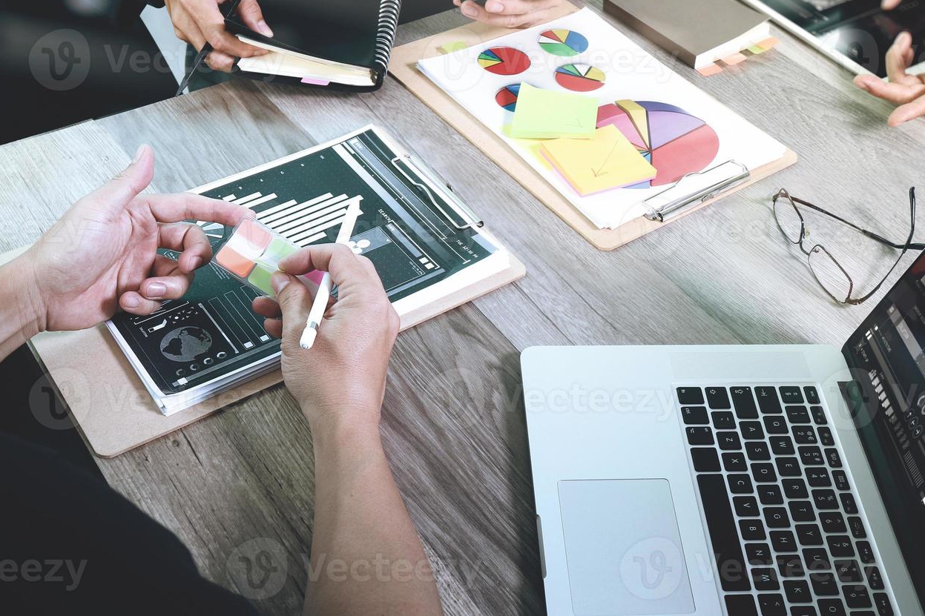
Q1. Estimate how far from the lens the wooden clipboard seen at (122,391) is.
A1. The camera depth at the wooden clipboard seen at (122,391) is 0.623m.

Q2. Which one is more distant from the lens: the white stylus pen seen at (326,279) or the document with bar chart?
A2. Comparing the white stylus pen seen at (326,279) with the document with bar chart, the object at greater depth is the document with bar chart.

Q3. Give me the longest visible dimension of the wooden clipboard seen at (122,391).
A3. The real-world length of the wooden clipboard seen at (122,391) comes to approximately 0.306m.

